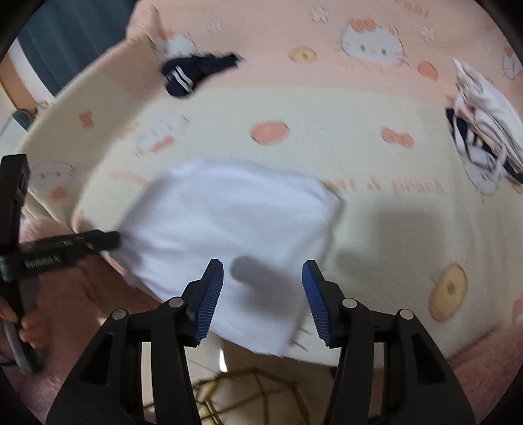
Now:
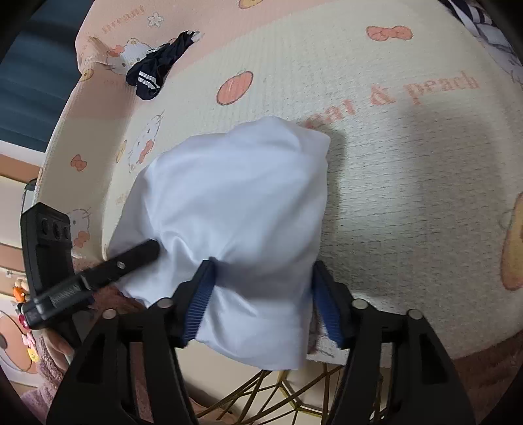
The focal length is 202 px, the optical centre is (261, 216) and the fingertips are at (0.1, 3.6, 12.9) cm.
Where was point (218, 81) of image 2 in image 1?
[255, 118]
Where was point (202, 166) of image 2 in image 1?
[241, 187]
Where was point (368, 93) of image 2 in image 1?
[366, 179]
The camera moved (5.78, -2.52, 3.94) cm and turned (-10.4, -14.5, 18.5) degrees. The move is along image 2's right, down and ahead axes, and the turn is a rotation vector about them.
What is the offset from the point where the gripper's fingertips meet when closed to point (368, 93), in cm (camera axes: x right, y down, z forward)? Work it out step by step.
Same point in image 1: (366, 179)
Lens distortion: too large to triangulate
Estimated depth ≈ 11.2 cm
Right of the camera ≈ 7.8 cm
Down from the camera ≈ -9.0 cm
From the fingertips = (right, down, depth) - fingertips = (7.8, -9.0, 11.2) - (0.1, 3.6, 12.9) = (7.7, -12.6, -1.7) cm
Would closing now pinch that exact spot? no
